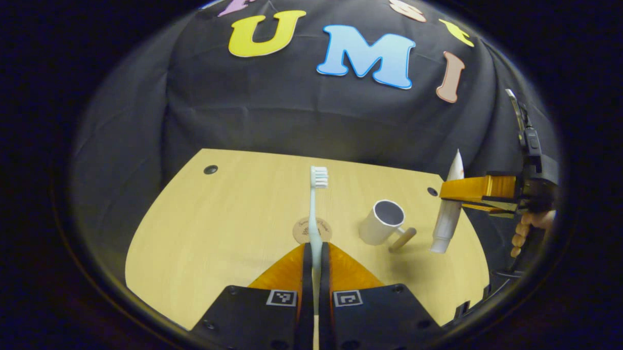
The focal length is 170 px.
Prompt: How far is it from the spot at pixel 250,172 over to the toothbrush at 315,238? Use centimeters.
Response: Approx. 46.6 centimeters.

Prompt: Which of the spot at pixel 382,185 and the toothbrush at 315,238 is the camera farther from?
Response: The spot at pixel 382,185.

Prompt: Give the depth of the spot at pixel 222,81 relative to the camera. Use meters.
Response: Approx. 0.548 meters.

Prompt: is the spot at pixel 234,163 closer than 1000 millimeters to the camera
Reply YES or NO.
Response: YES.

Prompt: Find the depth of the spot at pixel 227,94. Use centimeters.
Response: Approx. 59.3 centimeters.

